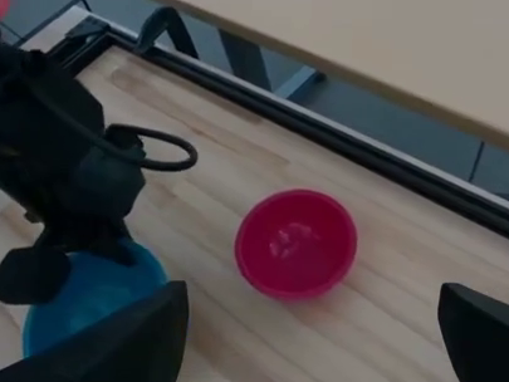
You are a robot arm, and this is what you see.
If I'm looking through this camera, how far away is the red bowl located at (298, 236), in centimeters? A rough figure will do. roughly 43 centimeters
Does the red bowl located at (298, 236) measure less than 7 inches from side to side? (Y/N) Y
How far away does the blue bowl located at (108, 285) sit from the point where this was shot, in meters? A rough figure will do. roughly 0.41 meters
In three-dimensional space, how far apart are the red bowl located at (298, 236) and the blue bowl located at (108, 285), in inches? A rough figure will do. roughly 8 inches
